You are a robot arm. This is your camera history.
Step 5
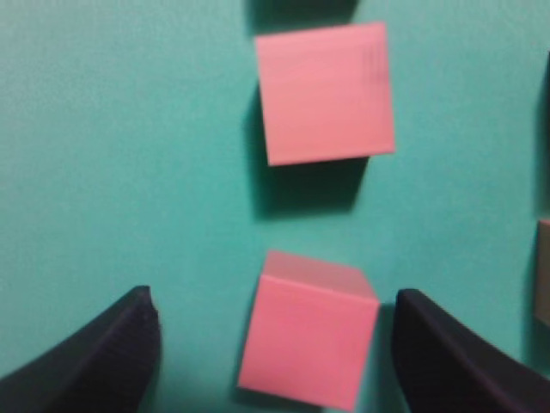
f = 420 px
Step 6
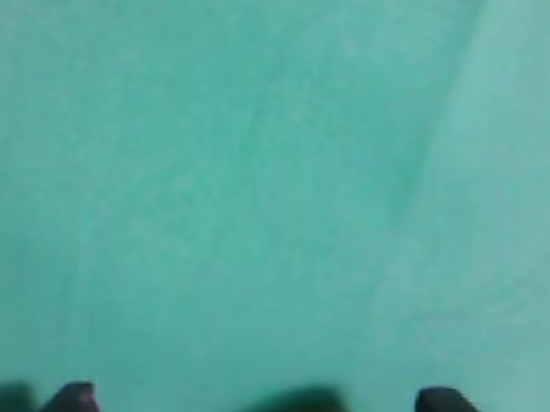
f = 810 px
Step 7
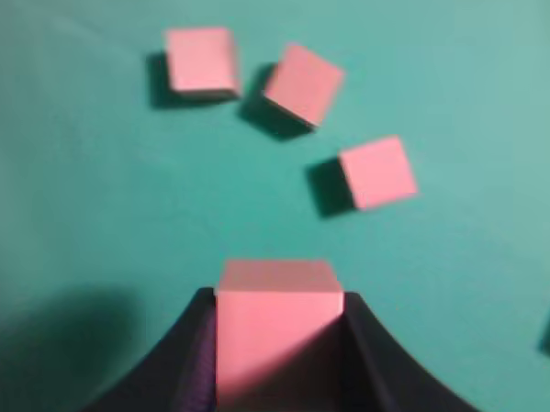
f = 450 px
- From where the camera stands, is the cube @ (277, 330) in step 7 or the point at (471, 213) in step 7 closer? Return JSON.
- {"estimate": "cube @ (277, 330) in step 7"}
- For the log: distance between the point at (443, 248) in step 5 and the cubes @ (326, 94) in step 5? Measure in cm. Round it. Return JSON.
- {"estimate_cm": 7}
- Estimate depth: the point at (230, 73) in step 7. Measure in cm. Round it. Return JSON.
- {"estimate_cm": 22}
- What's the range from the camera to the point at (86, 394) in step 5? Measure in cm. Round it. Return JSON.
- {"estimate_cm": 8}
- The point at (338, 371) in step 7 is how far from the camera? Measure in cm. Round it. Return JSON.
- {"estimate_cm": 11}
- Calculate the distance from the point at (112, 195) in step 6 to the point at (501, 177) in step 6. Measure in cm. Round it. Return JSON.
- {"estimate_cm": 7}
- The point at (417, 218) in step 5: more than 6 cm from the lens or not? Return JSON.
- {"estimate": true}
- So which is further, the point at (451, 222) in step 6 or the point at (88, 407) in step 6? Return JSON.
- {"estimate": "point at (451, 222) in step 6"}
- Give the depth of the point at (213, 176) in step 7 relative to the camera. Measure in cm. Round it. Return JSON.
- {"estimate_cm": 26}
